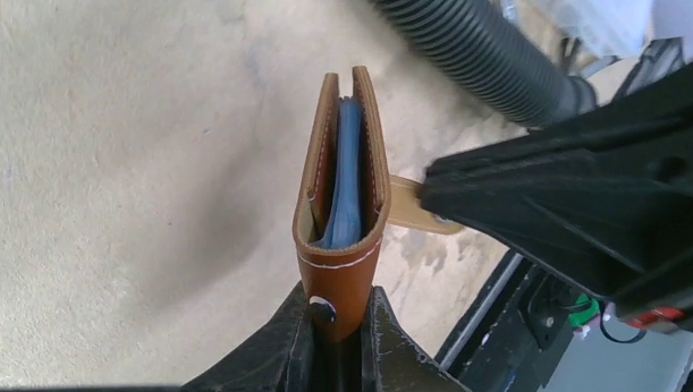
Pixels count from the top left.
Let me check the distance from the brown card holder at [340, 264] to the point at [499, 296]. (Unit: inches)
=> They're about 12.9 inches apart.
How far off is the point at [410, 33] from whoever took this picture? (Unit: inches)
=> Depth: 10.1 inches.
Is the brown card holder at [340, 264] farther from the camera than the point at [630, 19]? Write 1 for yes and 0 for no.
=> 0
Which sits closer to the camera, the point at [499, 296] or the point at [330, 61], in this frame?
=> The point at [330, 61], it seems.
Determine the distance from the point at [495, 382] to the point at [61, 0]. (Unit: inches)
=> Looks like 15.0 inches.
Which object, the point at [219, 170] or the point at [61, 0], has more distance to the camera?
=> The point at [219, 170] is farther.
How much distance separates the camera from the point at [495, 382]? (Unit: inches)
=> Maybe 15.4 inches.
